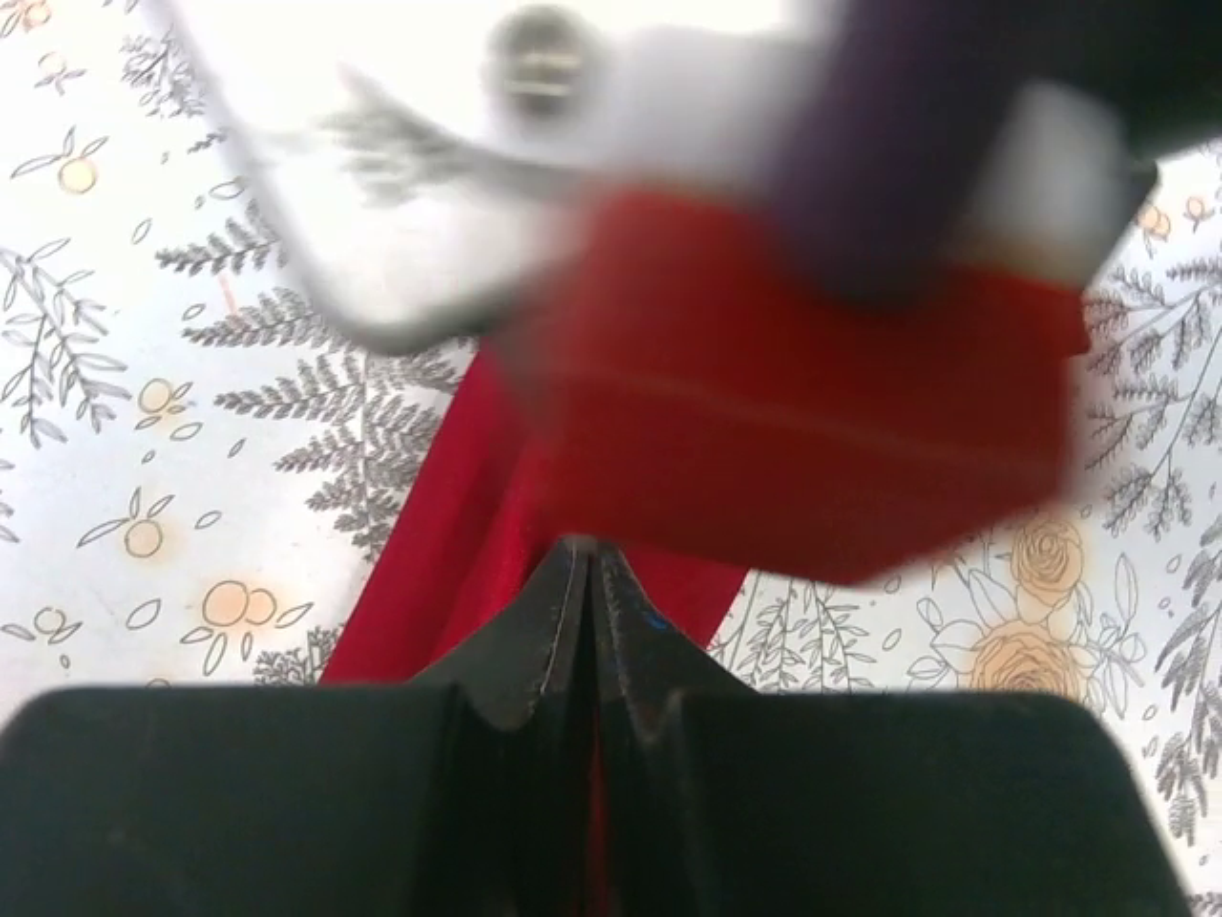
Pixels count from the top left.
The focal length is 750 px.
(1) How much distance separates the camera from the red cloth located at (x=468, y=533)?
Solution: I'd estimate 18.7 cm.
